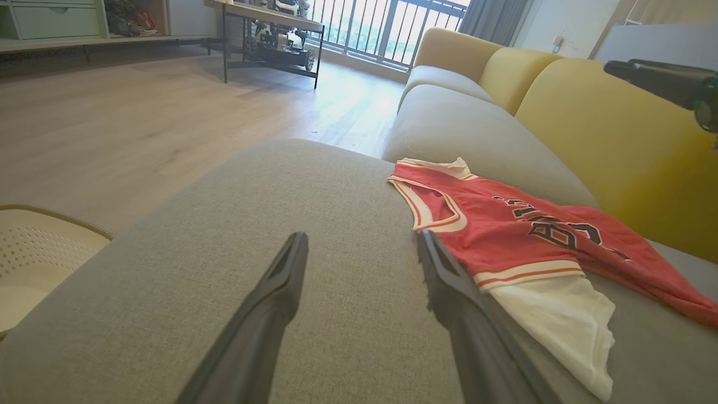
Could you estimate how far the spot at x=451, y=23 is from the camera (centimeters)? The spot at x=451, y=23 sits about 292 cm away.
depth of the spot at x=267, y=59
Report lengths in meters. About 2.34 m from the camera.
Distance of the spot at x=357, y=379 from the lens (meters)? 0.19 m, roughly.
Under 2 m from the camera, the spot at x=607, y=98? Yes
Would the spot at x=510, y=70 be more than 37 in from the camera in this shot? Yes
